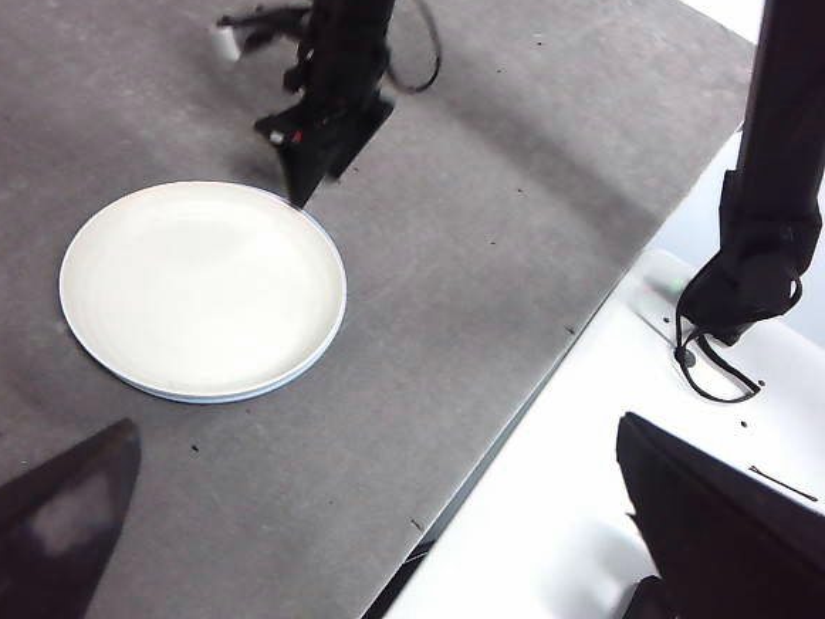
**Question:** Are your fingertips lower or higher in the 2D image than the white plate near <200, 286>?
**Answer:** lower

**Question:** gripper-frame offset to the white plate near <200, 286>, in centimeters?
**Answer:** 14.2 left, then 11.1 down, then 36.7 forward

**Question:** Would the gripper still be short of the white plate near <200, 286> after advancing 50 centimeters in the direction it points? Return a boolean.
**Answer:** false

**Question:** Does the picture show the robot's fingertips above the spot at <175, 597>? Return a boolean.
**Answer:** true

